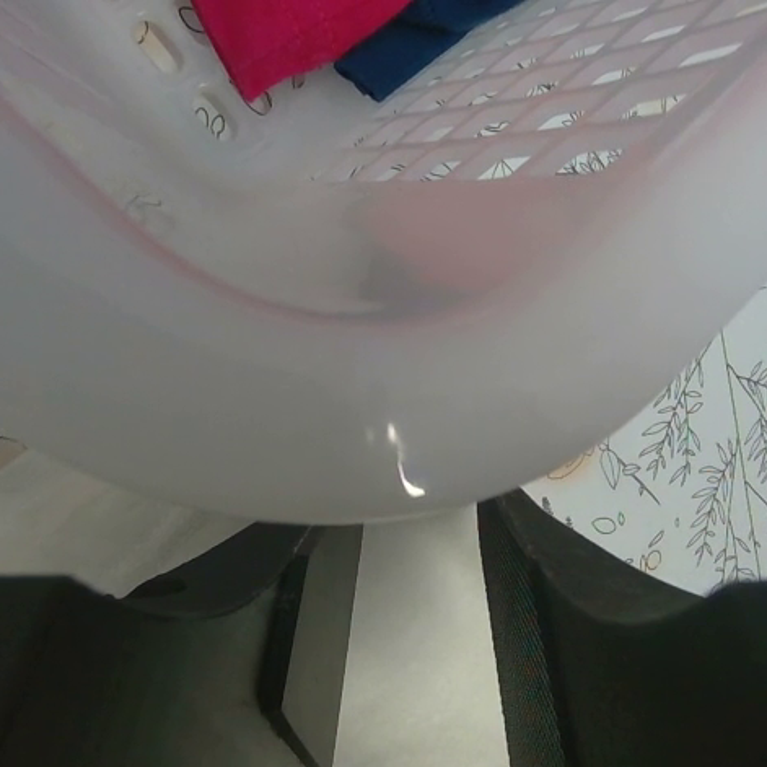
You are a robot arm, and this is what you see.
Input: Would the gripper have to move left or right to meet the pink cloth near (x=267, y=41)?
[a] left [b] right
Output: [a] left
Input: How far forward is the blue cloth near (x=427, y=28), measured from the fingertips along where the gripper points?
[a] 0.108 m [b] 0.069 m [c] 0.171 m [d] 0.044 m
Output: [b] 0.069 m
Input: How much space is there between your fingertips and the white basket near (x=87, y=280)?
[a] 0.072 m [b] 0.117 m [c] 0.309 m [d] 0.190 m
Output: [b] 0.117 m
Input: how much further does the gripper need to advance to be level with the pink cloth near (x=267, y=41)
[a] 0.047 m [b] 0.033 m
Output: [a] 0.047 m
